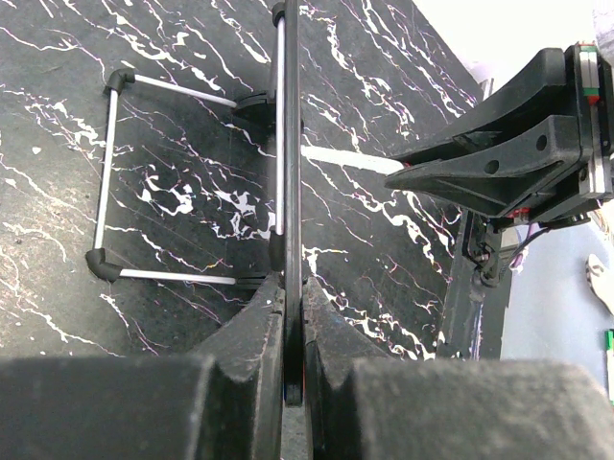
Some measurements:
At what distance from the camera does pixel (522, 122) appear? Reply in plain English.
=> The estimated depth of pixel (522, 122) from the camera is 23.1cm.
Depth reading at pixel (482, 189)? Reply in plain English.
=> From the lens, pixel (482, 189) is about 26.1cm away.
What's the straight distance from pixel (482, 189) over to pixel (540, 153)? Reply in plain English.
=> The actual distance between pixel (482, 189) and pixel (540, 153) is close to 6.3cm.
